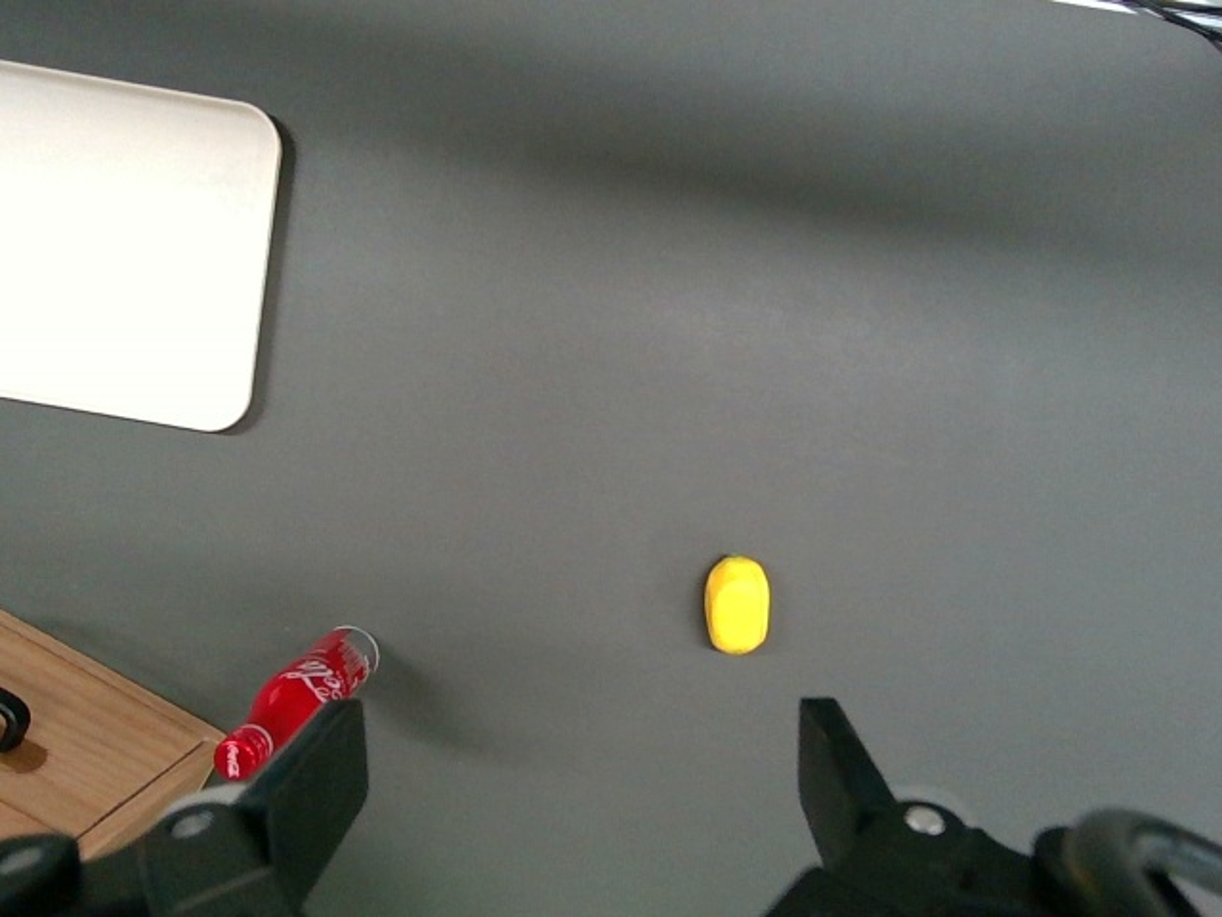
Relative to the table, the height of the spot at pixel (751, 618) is 0.04 meters.
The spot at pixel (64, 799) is 0.14 meters above the table.
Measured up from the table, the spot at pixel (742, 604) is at 0.04 meters.
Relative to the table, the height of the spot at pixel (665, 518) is 0.00 meters.
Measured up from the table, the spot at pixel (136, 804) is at 0.12 meters.
